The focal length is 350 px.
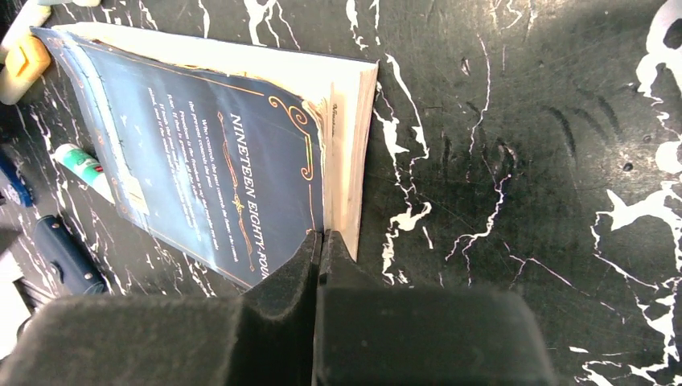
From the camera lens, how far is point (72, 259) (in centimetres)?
40.4

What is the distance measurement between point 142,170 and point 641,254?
261mm

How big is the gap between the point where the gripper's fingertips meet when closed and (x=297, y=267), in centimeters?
5.2

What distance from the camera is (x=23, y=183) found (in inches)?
17.27

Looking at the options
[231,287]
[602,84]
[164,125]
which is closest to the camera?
[602,84]

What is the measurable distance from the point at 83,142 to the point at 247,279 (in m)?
0.22

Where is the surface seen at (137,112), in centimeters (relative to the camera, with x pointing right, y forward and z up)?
(-11.9, 20.2, 4.9)

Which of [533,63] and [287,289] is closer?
[287,289]

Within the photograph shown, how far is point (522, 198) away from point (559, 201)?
12 mm

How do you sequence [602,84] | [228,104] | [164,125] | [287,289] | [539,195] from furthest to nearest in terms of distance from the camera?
[164,125] > [228,104] > [539,195] > [602,84] > [287,289]

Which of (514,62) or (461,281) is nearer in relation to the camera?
(514,62)

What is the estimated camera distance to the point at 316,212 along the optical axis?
15.4 cm

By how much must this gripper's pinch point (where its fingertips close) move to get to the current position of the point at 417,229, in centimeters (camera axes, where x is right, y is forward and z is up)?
(4.2, 1.1, 0.2)

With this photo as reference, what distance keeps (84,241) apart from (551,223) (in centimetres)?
46.2

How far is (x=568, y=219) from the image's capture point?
0.411ft

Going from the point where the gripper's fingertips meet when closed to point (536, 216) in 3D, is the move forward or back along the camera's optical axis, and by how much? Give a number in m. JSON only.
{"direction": "back", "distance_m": 0.019}

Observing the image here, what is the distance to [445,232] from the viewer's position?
0.15 meters

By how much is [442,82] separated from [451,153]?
0.090 feet

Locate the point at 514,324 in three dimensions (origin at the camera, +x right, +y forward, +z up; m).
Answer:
(0.016, 0.032, -0.012)

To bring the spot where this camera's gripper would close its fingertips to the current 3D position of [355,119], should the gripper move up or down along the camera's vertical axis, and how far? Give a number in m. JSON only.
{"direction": "up", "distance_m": 0.048}

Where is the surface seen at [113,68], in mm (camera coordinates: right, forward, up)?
(-127, 193, 71)

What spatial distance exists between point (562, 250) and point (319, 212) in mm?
96

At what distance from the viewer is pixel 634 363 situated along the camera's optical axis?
0.13 m

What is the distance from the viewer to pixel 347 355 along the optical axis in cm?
3.0

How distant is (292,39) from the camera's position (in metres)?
0.16

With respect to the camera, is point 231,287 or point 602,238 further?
point 231,287

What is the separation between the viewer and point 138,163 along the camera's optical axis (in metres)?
0.23
